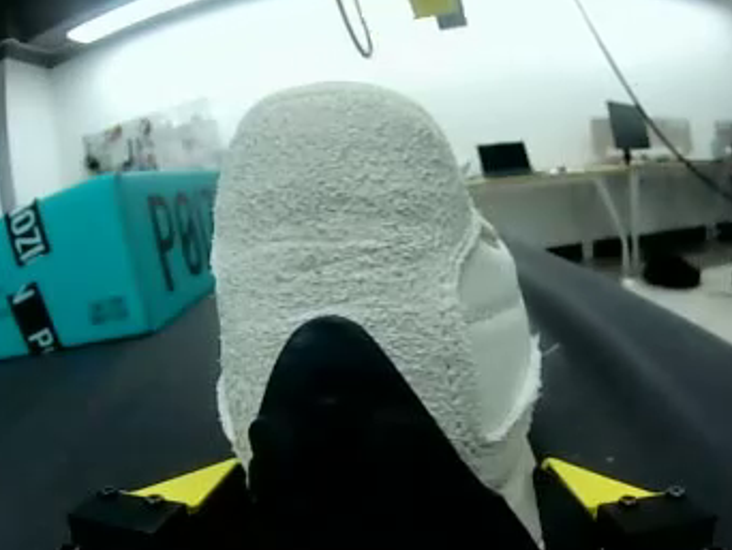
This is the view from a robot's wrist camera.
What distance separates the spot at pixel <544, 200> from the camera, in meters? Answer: It's roughly 3.187 meters from the lens.
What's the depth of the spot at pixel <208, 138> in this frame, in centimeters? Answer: About 287.9 centimeters from the camera.
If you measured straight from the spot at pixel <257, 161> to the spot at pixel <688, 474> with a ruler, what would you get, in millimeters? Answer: The distance is about 158 millimeters.
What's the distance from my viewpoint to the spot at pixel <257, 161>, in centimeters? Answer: Estimated at 9.9 centimeters.
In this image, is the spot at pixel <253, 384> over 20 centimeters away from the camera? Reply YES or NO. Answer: NO
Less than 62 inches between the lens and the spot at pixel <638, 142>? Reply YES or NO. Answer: NO
